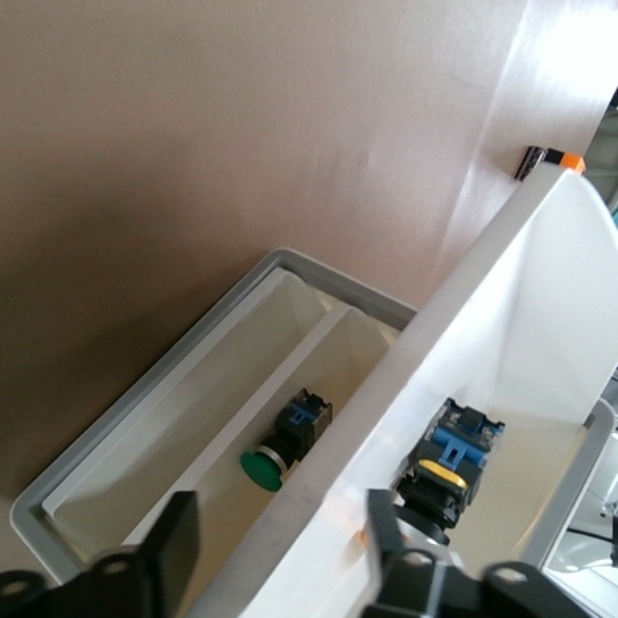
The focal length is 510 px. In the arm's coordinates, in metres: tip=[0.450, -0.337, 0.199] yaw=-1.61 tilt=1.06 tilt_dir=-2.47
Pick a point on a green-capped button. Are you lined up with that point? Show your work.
Green-capped button: at (267, 466)
Spot straight below the gripper: (283, 516)
Error right in the image ≈ 0.069 m (as if seen from straight overhead; perspective puts the point's pixel left of the landing spot)
Error up in the image ≈ -0.180 m (as if seen from straight overhead; perspective puts the point's pixel above the landing spot)
Image right, in the arm's axes = (cos(yaw), sin(yaw)) = (cos(-1.61), sin(-1.61)) = (-0.039, -0.999)
Image up, in the arm's axes = (-sin(yaw), cos(yaw)) = (0.999, -0.039)
Move = error right × image right + error up × image up = 0.069 × (-0.039, -0.999) + (-0.180) × (0.999, -0.039) = (-0.183, -0.062) m
Target = tip + move = (0.450, -0.337) + (-0.183, -0.062) = (0.267, -0.399) m
Length of the move = √((-0.183)² + (-0.062)²) = 0.193 m
Lined up (within 0.02 m)? 0.193 ≥ 0.02, so no
